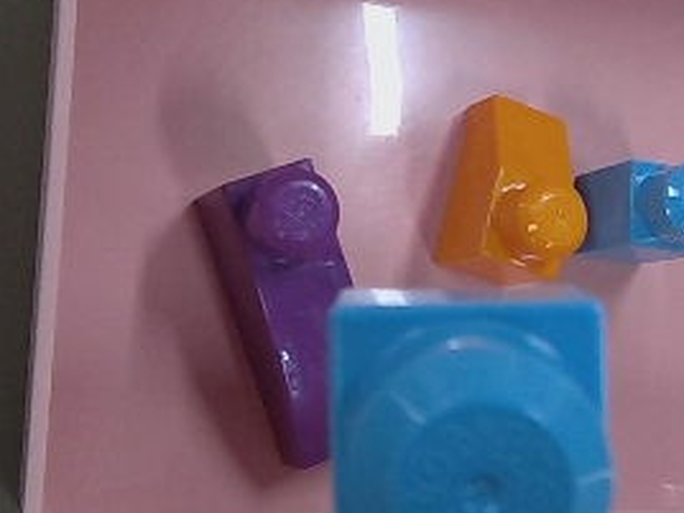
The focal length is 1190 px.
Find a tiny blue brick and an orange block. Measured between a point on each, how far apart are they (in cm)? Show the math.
Tiny blue brick: pixel (654, 210), depth ≈ 41.5 cm
Orange block: pixel (514, 223), depth ≈ 39.2 cm
Offset in the image plane ≈ 5.2 cm
Depth offset = 41.5 − 39.2 = 2.3 cm
Straight-line distance = √(offset in the image plane² + depth offset²) = √(5.2² + 2.3²) = 5.7 cm
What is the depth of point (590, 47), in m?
0.474
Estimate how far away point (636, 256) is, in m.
0.445
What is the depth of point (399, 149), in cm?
43.5
